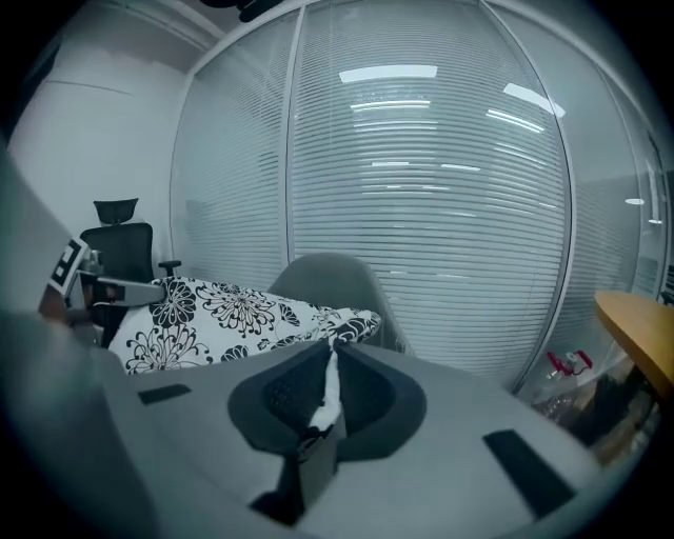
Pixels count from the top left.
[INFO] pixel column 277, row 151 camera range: 456 millimetres
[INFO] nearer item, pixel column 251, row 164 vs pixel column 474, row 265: pixel column 474, row 265
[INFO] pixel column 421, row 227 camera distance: 414 millimetres
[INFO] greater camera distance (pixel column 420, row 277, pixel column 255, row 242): pixel column 255, row 242
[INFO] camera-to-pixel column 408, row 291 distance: 473 millimetres
